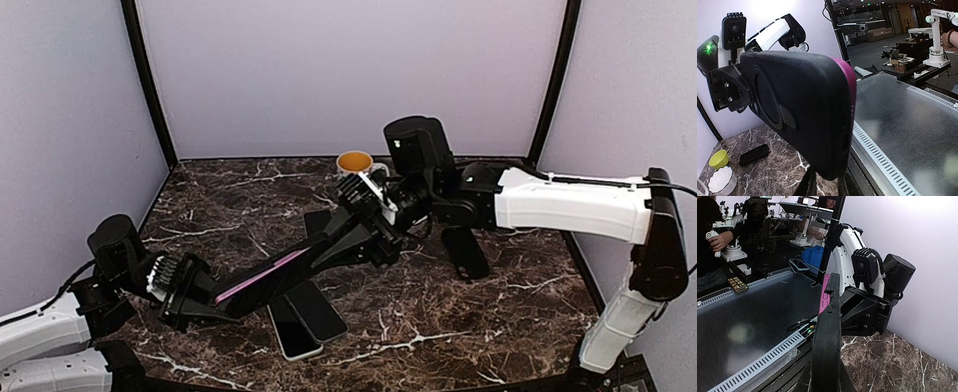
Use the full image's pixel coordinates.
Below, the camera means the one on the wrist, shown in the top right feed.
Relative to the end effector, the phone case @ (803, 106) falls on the left.
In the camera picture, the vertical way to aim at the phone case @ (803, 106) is up.
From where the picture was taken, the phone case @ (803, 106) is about 7 centimeters away.
